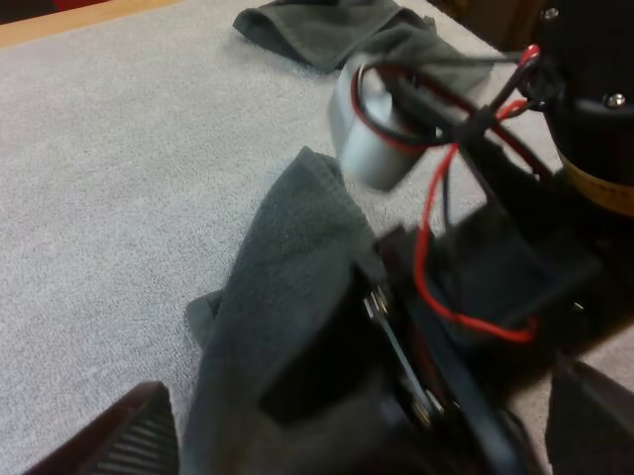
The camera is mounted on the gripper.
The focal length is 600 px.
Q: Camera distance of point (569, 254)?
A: The depth is 18.3 cm.
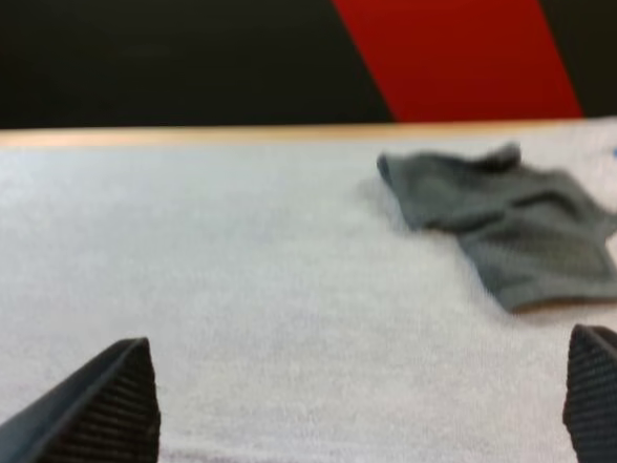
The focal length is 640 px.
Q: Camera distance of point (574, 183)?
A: The depth is 60.1 cm.
